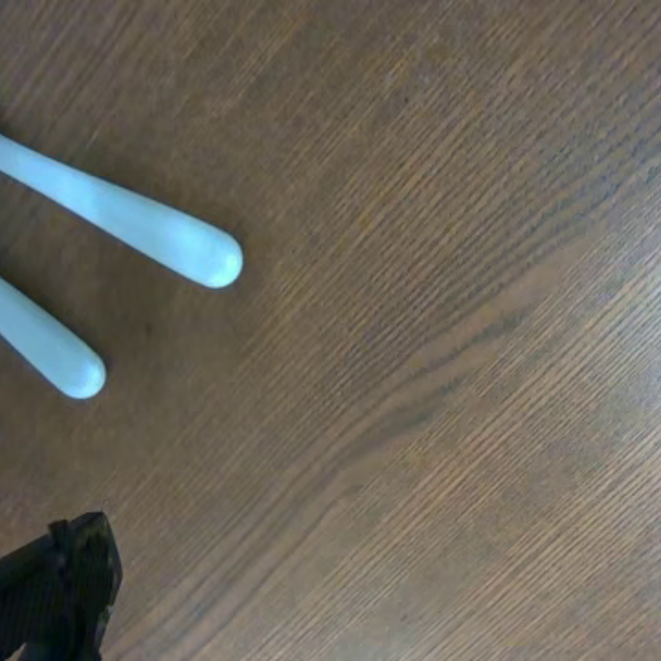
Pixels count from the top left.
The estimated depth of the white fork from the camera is 225 millimeters.
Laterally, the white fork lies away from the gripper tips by 85 millimeters left.
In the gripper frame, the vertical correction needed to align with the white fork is 8 millimeters up.
